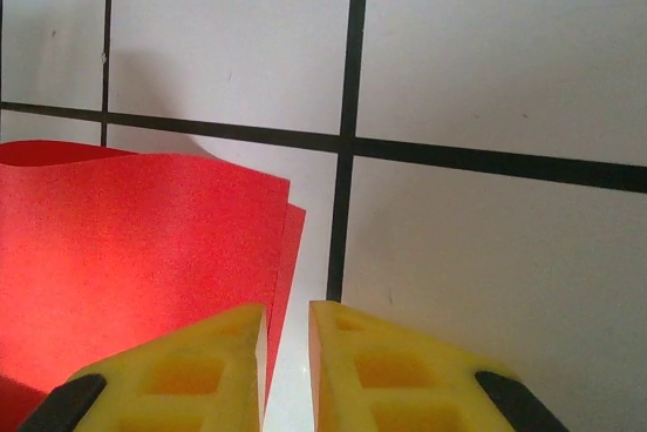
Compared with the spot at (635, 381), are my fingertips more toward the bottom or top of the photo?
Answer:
top
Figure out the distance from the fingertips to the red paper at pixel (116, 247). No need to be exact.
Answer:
about 5cm
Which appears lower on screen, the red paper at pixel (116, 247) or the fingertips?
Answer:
the fingertips
